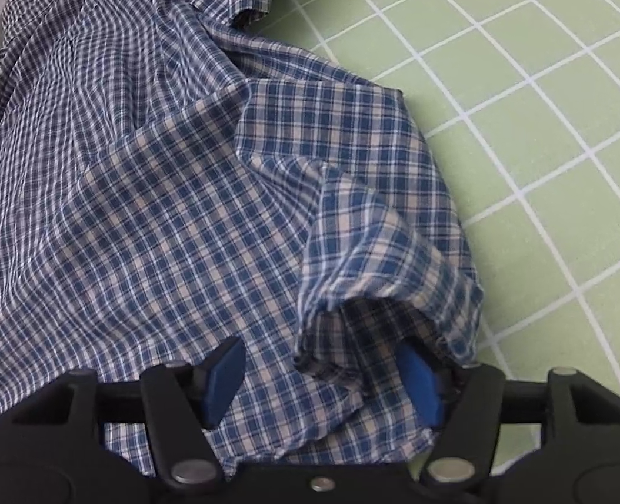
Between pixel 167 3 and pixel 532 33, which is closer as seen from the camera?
pixel 532 33

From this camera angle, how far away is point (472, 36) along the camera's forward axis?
7.63 inches

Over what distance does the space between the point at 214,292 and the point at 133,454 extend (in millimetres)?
97

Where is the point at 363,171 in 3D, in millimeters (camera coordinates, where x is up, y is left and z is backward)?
(34, -22, -180)

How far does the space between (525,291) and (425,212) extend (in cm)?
5.0

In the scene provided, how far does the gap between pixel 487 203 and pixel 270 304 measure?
0.102 m

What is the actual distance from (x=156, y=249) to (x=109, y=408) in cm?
13.4

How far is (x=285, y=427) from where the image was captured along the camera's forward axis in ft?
0.561

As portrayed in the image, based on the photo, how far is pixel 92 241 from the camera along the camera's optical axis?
0.208m

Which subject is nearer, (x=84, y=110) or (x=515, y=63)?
(x=515, y=63)

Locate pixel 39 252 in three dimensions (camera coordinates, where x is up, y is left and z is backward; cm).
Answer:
(-0.2, 15.4, -21.7)

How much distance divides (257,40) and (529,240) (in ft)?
0.590

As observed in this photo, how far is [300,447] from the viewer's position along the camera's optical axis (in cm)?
16.6

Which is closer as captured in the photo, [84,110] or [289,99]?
[289,99]

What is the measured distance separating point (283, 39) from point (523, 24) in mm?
143

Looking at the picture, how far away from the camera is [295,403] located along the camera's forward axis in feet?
0.567

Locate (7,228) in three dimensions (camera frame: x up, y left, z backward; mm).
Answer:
(18, 271, -327)

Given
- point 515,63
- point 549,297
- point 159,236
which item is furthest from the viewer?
point 159,236

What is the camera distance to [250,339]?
0.626 feet

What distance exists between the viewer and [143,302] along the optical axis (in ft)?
0.689

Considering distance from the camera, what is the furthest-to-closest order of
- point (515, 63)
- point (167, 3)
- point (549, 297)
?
point (167, 3)
point (515, 63)
point (549, 297)

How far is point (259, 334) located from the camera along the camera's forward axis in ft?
0.623

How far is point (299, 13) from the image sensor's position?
9.99 inches
